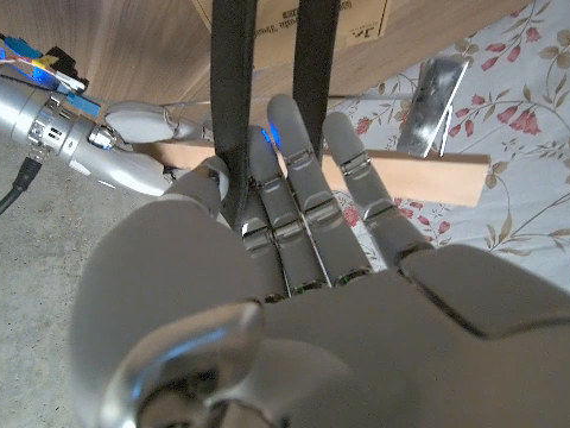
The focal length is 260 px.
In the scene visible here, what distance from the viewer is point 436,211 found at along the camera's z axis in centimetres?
53.0

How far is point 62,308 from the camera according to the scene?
600mm

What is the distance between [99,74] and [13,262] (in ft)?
1.553

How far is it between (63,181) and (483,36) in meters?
0.972

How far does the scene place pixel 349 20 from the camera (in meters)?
0.336

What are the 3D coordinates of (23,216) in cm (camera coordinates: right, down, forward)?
(-66.2, 0.7, 59.2)

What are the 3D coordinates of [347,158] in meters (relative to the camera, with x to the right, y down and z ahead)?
(0.027, -0.022, 0.123)

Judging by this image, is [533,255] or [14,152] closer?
[533,255]

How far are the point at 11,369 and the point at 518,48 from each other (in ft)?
3.666

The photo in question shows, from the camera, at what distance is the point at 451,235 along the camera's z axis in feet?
1.679

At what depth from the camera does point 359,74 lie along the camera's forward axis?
22.25 inches

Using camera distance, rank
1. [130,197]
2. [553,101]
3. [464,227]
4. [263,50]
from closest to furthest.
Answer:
[263,50]
[553,101]
[464,227]
[130,197]

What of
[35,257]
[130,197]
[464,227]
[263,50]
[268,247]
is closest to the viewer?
[268,247]

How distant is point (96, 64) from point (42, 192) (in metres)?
0.410

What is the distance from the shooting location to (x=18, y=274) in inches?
22.07

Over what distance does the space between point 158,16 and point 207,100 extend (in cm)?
21.9

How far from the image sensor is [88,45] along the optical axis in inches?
15.77

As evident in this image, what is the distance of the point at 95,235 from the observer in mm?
685

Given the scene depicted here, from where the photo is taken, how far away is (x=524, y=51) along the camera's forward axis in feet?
1.485

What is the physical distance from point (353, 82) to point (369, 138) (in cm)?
11.7

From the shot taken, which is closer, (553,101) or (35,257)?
(553,101)

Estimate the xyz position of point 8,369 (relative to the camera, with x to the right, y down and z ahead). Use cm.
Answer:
(-62.3, 32.2, 51.1)

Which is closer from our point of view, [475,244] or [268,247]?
[268,247]
